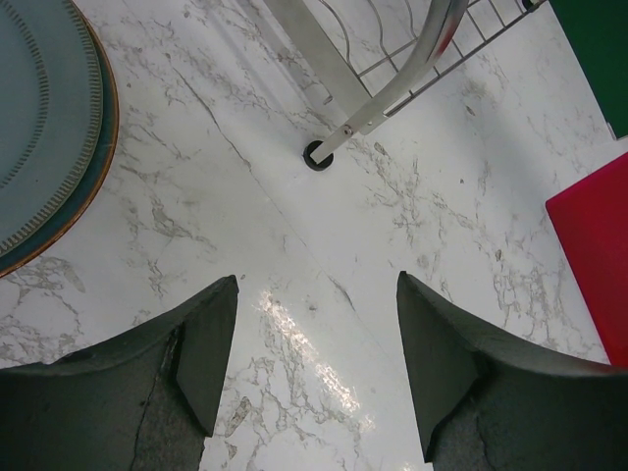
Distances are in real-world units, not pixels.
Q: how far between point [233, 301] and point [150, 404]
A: 2.6 in
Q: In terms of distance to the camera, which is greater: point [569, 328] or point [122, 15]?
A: Point [569, 328]
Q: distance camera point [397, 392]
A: 12.2 in
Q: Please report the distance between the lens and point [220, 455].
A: 9.7 in
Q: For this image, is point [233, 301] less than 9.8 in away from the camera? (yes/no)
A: Yes
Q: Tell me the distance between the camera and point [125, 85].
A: 10.2 in
